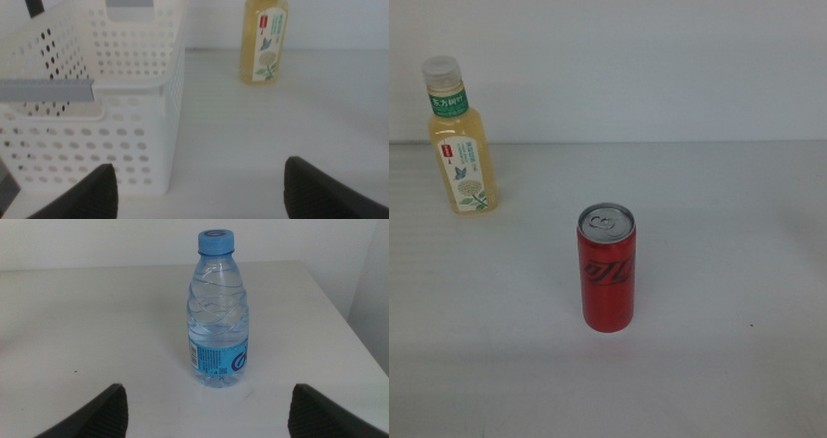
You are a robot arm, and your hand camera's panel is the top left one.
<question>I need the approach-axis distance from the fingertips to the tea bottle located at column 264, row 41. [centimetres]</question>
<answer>34.4</answer>
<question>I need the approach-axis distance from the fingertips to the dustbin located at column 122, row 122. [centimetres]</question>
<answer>9.9</answer>
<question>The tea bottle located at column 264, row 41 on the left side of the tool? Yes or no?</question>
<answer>No</answer>
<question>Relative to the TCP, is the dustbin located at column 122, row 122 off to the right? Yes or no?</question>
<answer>No</answer>
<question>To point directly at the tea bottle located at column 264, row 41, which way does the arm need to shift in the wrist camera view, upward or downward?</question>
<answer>up</answer>
